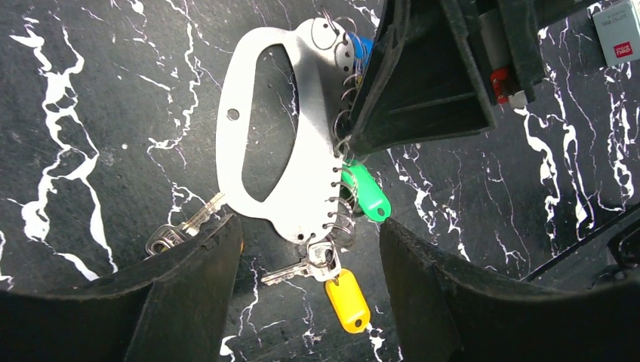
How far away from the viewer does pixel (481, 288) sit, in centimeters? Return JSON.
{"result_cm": 7}
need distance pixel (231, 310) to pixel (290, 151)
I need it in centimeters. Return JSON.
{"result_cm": 11}
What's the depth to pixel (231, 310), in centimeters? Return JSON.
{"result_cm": 20}
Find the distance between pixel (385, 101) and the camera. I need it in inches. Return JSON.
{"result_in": 7}
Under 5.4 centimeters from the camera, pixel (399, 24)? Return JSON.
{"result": false}
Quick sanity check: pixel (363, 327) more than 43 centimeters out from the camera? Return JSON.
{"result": false}
